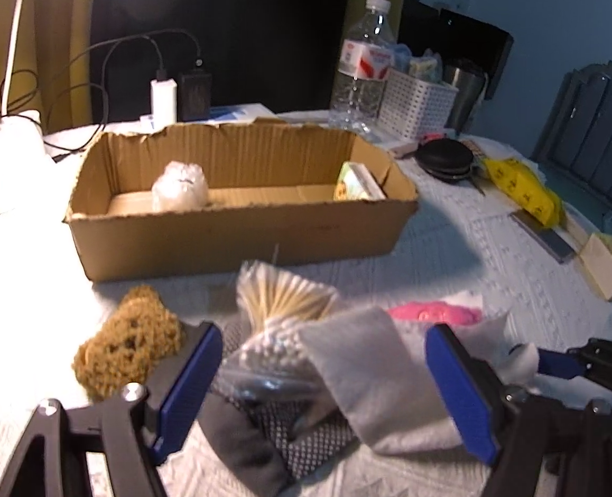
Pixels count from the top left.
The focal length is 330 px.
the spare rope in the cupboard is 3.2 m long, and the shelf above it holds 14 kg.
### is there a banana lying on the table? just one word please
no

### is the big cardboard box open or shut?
the big cardboard box is open at the top.

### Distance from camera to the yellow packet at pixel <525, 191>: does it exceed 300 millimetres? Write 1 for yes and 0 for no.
1

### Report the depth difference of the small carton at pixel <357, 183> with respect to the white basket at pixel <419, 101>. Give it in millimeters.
about -188 millimetres

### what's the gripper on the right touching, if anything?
it looks like it's touching or right up against a whitish-grey cloth.

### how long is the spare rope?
the spare rope is 3.2 m long.

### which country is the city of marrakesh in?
marrakesh is in morocco.

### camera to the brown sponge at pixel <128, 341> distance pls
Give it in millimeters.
about 147 millimetres

